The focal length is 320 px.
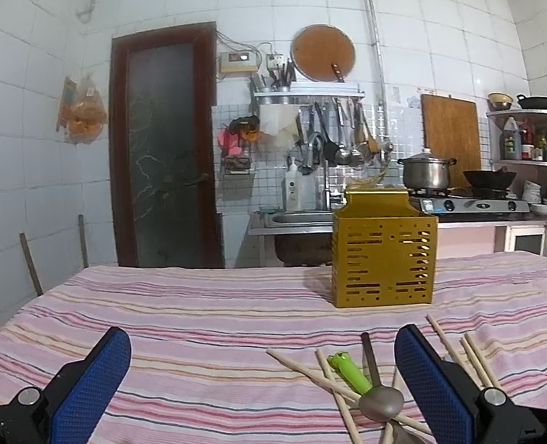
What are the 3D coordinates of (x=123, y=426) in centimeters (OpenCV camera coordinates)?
(-11.8, 16.0, 19.5)

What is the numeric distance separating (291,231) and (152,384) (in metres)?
0.94

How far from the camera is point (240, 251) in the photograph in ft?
5.81

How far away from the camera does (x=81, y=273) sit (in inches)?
22.60

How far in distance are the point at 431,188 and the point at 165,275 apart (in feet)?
4.08

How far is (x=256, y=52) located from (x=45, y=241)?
4.971ft

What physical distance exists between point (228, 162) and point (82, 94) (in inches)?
38.97

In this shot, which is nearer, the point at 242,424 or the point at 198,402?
the point at 242,424

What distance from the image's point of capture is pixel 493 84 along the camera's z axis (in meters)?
1.71

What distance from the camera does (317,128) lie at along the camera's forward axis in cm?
163.7

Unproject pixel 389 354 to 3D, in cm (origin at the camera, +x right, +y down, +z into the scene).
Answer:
(12.4, 13.8, 30.4)

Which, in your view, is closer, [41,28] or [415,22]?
[41,28]

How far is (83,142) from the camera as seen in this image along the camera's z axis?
1.66 m

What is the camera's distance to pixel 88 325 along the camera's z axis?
359 millimetres

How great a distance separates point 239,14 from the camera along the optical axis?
160.0cm

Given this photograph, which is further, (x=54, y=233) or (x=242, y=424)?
(x=54, y=233)

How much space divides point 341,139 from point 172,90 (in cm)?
98.2

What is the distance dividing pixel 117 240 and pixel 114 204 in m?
0.21

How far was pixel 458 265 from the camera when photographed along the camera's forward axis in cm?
56.9

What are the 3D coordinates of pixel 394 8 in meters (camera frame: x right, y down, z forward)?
(0.781, -1.379, 1.619)

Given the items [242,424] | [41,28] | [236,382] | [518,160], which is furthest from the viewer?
[518,160]

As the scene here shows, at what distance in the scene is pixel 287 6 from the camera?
1.60 m

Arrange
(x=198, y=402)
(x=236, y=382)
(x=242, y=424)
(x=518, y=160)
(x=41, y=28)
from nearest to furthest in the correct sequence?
1. (x=242, y=424)
2. (x=198, y=402)
3. (x=236, y=382)
4. (x=41, y=28)
5. (x=518, y=160)
